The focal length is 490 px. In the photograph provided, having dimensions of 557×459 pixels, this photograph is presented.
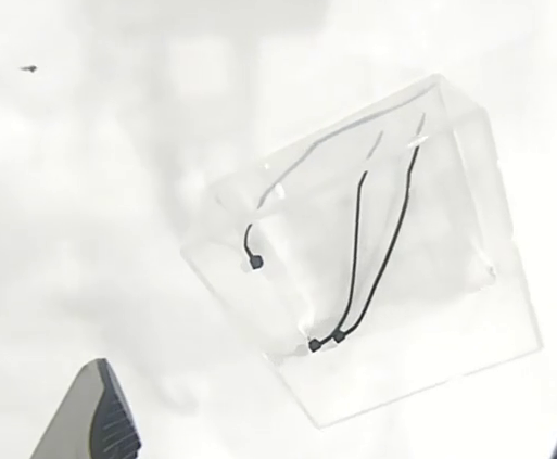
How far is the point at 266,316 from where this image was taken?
0.210 meters

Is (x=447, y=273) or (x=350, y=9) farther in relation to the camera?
(x=447, y=273)

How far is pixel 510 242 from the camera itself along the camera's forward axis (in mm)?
187

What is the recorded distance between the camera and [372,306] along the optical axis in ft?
0.671

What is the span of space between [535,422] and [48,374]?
0.818 ft

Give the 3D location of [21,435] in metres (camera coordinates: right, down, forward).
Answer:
(-0.128, 0.107, 0.249)

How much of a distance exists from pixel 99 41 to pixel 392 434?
0.213 meters

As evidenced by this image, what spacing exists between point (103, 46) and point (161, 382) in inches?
5.56

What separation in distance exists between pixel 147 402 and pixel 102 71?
149mm

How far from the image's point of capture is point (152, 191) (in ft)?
0.612

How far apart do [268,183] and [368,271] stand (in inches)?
2.12

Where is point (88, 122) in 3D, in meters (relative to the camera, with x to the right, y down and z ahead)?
(-0.059, -0.032, 0.177)

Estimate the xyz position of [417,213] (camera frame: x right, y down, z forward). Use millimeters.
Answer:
(54, -5, 184)

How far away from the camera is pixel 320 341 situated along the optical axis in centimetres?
21.4

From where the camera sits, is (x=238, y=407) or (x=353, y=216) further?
(x=238, y=407)

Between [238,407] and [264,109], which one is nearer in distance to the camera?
[264,109]

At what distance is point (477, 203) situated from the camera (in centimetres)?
18.1

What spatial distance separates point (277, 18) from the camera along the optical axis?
0.159m

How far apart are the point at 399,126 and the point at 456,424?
0.165m

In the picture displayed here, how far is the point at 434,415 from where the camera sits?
0.235m

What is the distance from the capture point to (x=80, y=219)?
19.4cm
